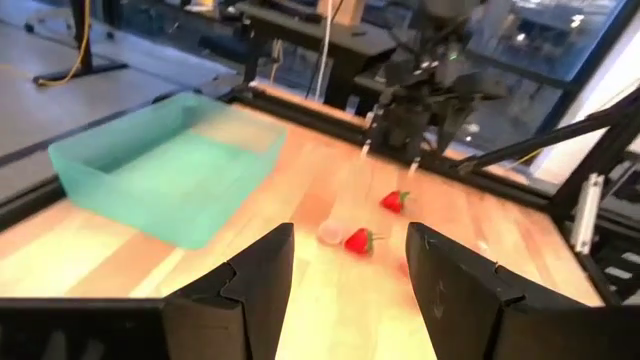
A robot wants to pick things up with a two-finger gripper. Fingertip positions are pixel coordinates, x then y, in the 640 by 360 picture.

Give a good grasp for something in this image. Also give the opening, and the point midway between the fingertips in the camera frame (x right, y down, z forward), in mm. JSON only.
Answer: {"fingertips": [[348, 228], [374, 263]], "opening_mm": 65, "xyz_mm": [49, 80, 424]}

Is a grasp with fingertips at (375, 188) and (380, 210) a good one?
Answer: No

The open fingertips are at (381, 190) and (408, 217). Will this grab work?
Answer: Yes

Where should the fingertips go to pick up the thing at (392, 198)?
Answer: [[378, 195], [408, 209]]

